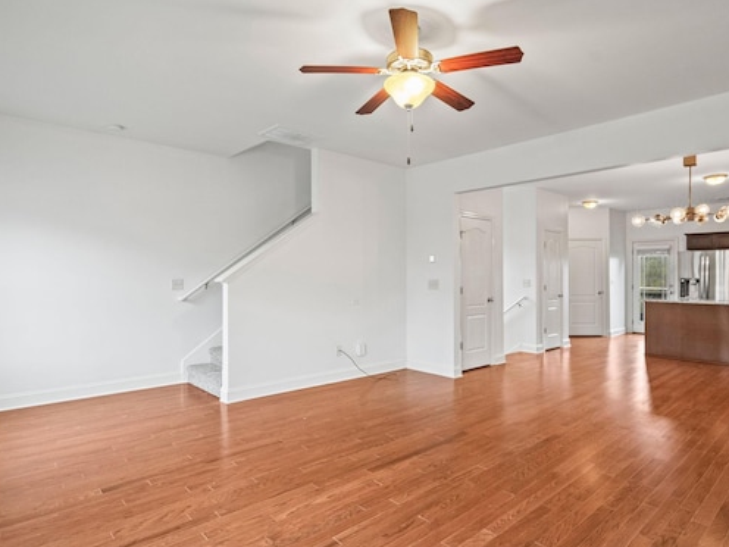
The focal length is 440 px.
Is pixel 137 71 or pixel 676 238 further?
pixel 676 238

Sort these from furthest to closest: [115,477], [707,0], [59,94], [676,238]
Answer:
[676,238]
[59,94]
[115,477]
[707,0]

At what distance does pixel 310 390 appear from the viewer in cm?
537

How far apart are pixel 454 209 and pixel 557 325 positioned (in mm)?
3988

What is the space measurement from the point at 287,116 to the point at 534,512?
3926 mm

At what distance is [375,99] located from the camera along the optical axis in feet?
10.1

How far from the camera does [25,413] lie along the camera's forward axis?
177 inches

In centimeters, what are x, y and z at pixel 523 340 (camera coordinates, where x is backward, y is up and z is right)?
(-798, -123, 294)

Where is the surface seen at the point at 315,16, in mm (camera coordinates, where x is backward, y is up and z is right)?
(-2679, 1552, -292)

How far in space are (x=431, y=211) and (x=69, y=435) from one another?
4788 millimetres

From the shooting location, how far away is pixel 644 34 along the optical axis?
2792 millimetres

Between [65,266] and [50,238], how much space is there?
0.32 m

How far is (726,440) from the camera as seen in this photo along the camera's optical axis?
11.7 ft

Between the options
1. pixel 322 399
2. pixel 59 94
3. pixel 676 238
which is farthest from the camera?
pixel 676 238

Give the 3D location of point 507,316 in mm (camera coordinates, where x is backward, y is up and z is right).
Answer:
(-7864, -783, 2605)

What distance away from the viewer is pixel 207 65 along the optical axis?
336cm

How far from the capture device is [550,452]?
134 inches

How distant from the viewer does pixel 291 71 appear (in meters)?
3.42

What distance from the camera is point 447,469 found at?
3.12 m

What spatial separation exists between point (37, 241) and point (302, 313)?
2866mm

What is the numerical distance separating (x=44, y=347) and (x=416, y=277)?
4.51 metres

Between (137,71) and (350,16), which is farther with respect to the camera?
(137,71)

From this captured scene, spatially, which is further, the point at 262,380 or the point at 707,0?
the point at 262,380
